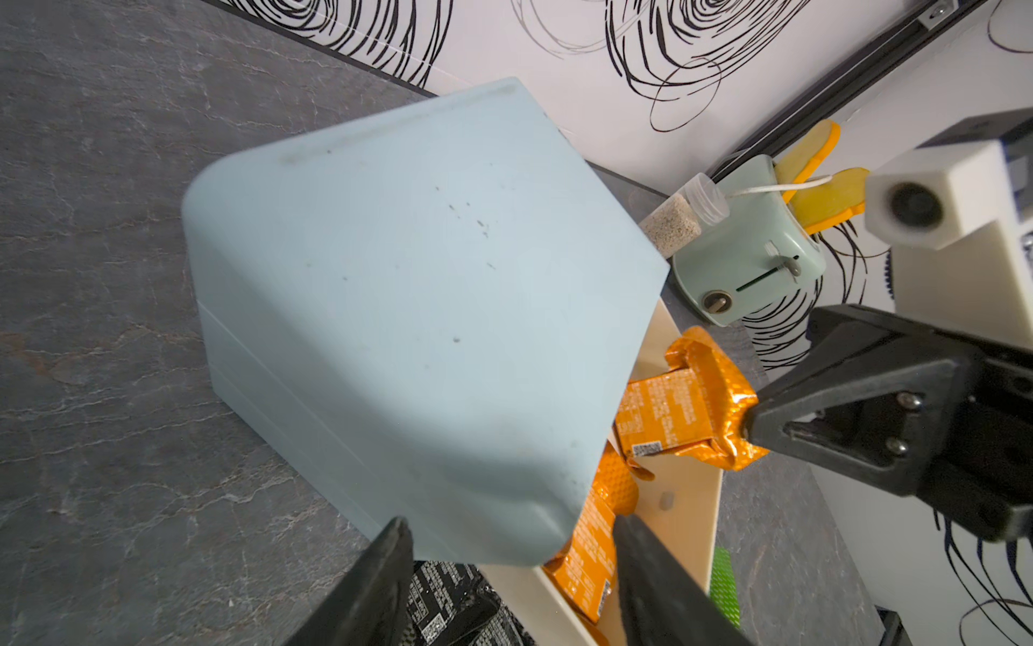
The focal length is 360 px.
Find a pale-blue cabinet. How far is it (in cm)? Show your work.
Location: (419, 280)
Endpoints: (287, 139), (584, 499)
Size in the image = sqrt((584 - 287)^2 + (499 - 139)^2) = 467 px
Physical size ≈ 12.8 cm
Depth = focal length * physical size / size in the image = 360 * 12.8 / 467 = 9.9 cm
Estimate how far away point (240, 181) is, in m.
0.089
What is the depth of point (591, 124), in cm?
57.9
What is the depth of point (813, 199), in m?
0.507
